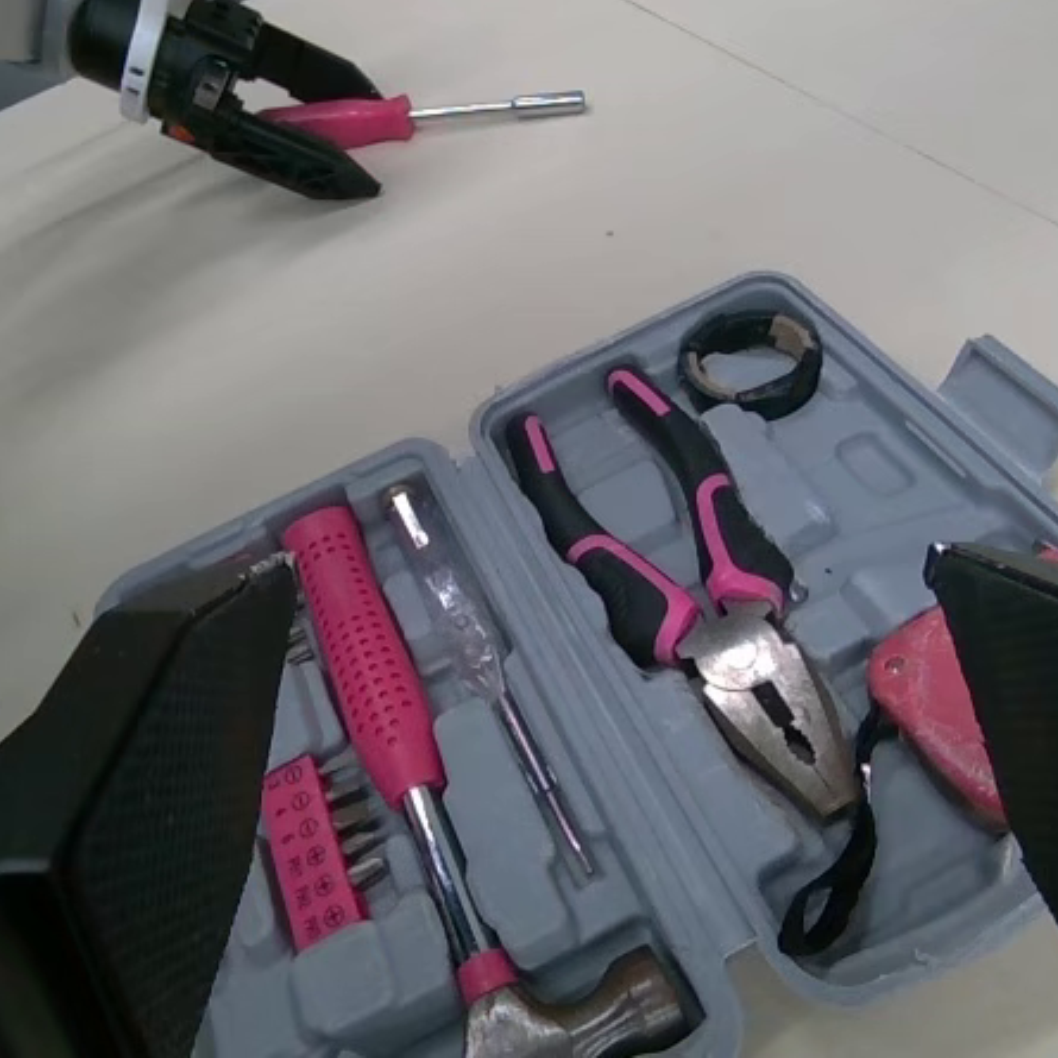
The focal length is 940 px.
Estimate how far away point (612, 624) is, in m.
0.25
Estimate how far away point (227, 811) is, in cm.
7.9
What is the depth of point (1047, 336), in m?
0.29
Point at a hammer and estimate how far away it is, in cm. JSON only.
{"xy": [631, 1011], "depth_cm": 18.7}
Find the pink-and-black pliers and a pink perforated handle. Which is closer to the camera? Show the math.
Pink-and-black pliers: at (764, 695), depth ≈ 22.2 cm
Pink perforated handle: at (372, 676), depth ≈ 24.6 cm
Comparison: 22.2 < 24.6
Answer: pink-and-black pliers
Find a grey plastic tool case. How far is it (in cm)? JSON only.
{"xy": [880, 469], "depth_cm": 26.1}
